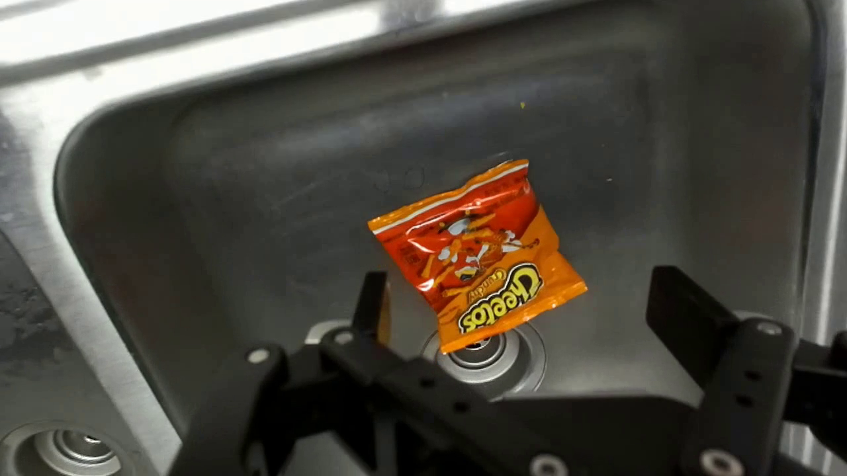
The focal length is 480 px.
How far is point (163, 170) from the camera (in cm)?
30.3
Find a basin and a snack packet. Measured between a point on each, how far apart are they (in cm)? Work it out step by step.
Basin: pixel (227, 177), depth: about 33.7 cm
Snack packet: pixel (468, 240), depth: about 34.2 cm
Gap across the image: about 17.4 cm
Depth gap = 34.2 - 33.7 = 0.5 cm
Total distance = sqrt(gap across the image^2 + depth gap^2) = sqrt(17.4^2 + 0.5^2) = 17.4 cm
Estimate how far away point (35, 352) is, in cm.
37.7
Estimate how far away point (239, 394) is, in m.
0.10
